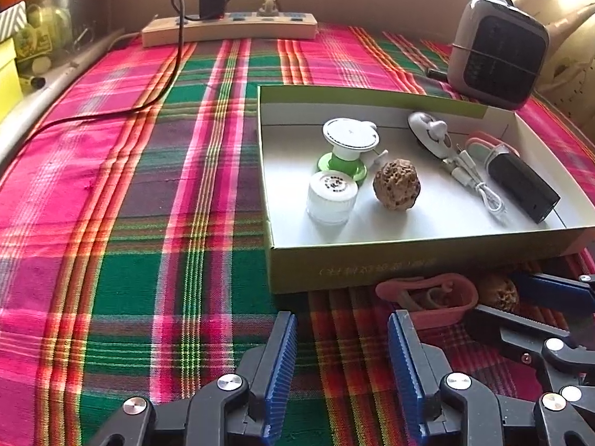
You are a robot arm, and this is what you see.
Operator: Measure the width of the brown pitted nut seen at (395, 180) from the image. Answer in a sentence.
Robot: That'd be about 1.0 inches.
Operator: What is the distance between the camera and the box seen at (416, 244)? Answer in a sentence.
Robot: Its depth is about 5.4 inches.
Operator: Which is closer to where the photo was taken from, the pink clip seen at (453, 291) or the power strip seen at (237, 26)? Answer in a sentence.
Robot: The pink clip is closer.
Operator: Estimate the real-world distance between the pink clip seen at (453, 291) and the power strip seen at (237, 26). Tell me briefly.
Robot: Straight line: 16.7 inches.
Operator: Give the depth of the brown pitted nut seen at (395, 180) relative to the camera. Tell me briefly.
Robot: About 7.0 inches from the camera.
